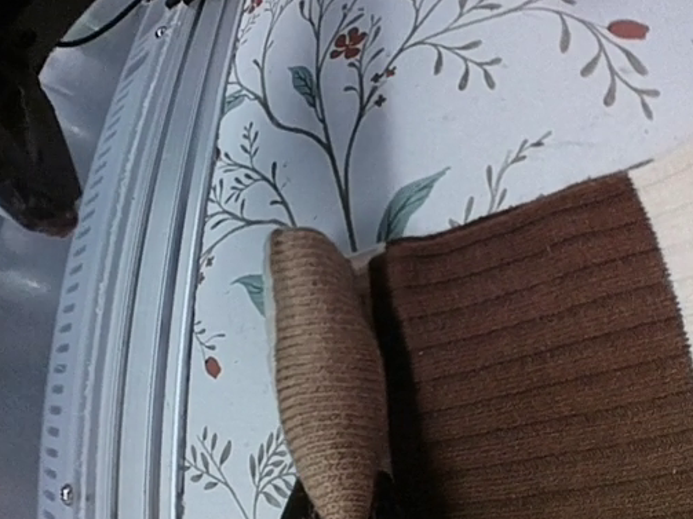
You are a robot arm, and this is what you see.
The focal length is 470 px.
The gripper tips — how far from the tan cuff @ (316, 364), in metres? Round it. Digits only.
0.03

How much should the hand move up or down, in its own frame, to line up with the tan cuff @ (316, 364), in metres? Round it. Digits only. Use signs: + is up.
0.03

